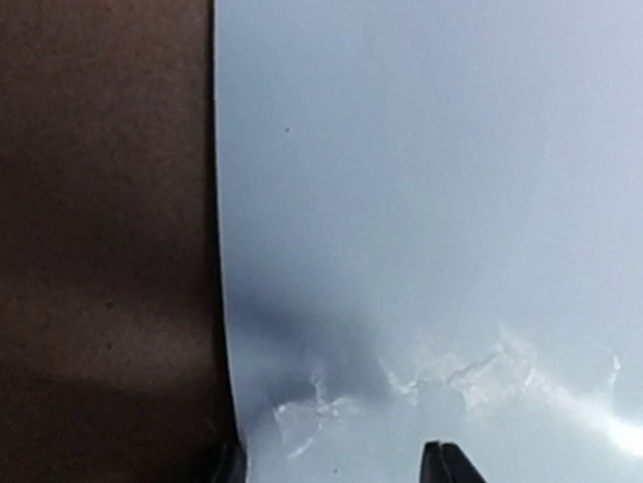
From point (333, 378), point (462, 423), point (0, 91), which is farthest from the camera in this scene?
point (462, 423)

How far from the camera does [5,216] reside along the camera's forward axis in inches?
2.67

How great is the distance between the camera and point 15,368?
7.2cm

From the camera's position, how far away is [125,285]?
81 mm

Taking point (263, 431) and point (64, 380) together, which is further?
point (263, 431)

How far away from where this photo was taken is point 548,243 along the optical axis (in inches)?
5.90

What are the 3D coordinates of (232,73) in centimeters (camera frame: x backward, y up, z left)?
(-8.7, 2.7, 1.4)

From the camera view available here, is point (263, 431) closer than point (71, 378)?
No

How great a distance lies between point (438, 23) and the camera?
0.382 ft

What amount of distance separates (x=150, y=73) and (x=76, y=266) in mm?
30

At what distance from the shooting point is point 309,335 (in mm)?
107

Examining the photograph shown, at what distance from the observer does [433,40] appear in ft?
0.381

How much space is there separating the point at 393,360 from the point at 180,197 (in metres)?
0.062

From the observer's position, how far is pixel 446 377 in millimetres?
133

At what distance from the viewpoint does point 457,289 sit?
13.0 centimetres

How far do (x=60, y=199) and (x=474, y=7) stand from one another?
0.338ft

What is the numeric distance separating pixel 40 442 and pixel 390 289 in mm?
74

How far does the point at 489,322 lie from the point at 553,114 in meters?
0.062

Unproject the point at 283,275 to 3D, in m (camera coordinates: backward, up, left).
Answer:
(-0.101, -0.006, 0.007)

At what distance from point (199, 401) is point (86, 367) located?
0.073 feet

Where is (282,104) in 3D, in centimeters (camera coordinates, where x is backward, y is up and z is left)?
(-9.4, 2.4, 0.7)

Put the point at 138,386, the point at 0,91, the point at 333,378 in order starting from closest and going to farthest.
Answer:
the point at 0,91 → the point at 138,386 → the point at 333,378
